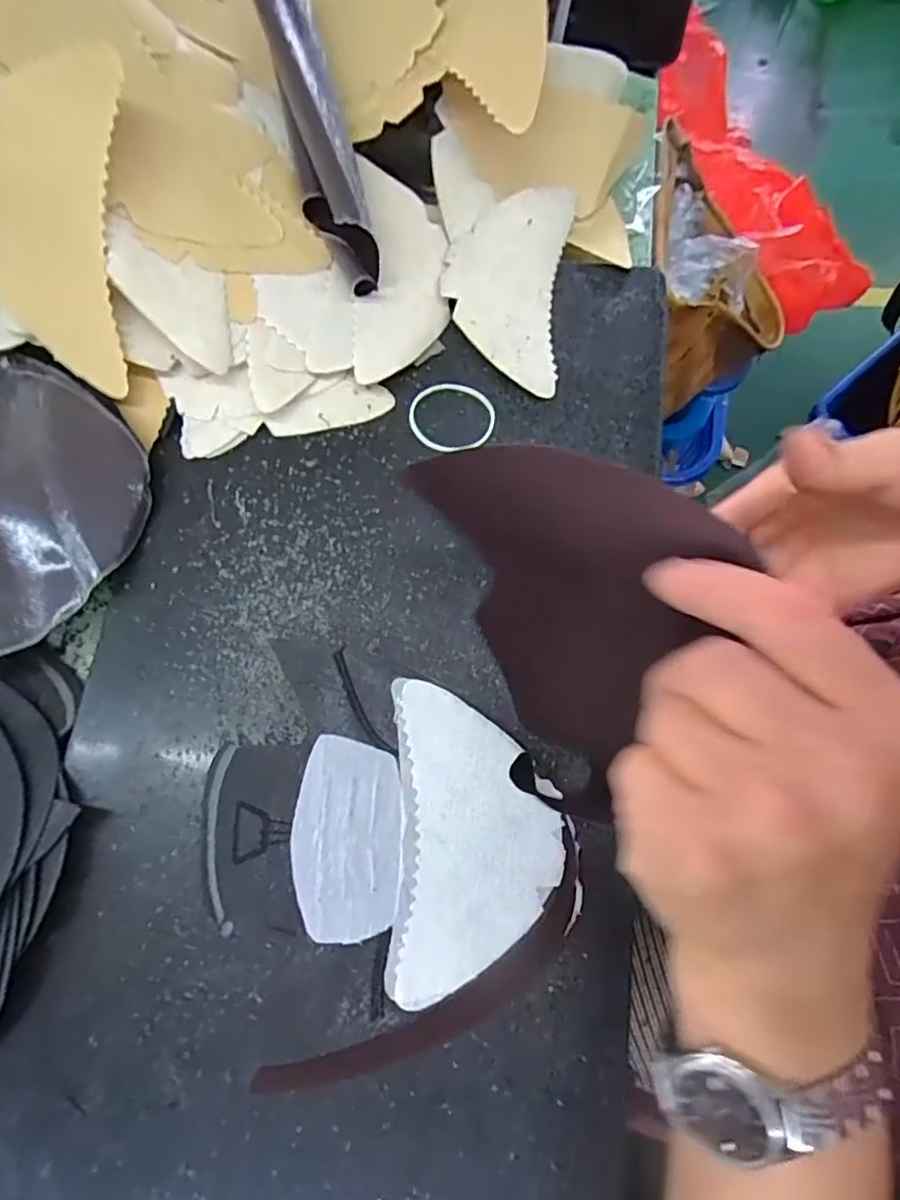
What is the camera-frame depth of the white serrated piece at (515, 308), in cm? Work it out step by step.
Edge pixels: (559, 189), (538, 399)
Real size across the line of sight ~ 13.2 cm
Size in the image = sqrt((559 - 538)**2 + (399 - 189)**2) = 211 px
Focal length ~ 570 px
Distance = focal length * real size / size in the image = 570 * 13.2 / 211 = 35.7 cm
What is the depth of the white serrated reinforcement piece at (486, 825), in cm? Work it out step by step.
Edge pixels: (424, 681), (417, 1013)
Real size across the line of sight ~ 16.3 cm
Size in the image = sqrt((424 - 417)**2 + (1013 - 681)**2) = 332 px
Distance = focal length * real size / size in the image = 570 * 16.3 / 332 = 28.0 cm
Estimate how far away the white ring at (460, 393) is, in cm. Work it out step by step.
Edge pixels: (407, 418), (496, 419)
Real size across the line of sight ~ 5.3 cm
Size in the image = sqrt((496 - 407)**2 + (419 - 418)**2) = 89 px
Distance = focal length * real size / size in the image = 570 * 5.3 / 89 = 33.9 cm
